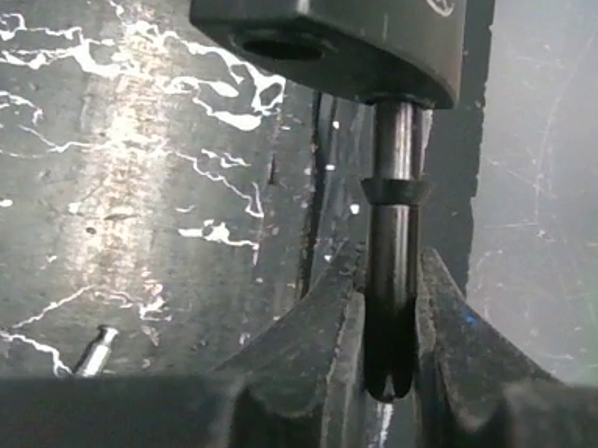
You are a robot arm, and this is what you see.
1. Compute the depth of the spot at 444,348 in camera coordinates. Measure in centimetres.
about 8.7 cm
2. Estimate the camera's range to the dark stem @ 392,186. Measure in centimetres.
about 10.7 cm
3. is the camera less than 20 cm away from the spot at 156,192
Answer yes or no.
no
4. Depth-wise, how much farther is the spot at 526,46 than the spot at 102,258? Measure in centimetres.
about 14.6 cm
5. Compare the depth of the spot at 161,32 and the spot at 483,233. Which is farther?
the spot at 483,233
6. Estimate the camera's range to the spot at 83,369. Measure in centimetres.
about 33.6 cm
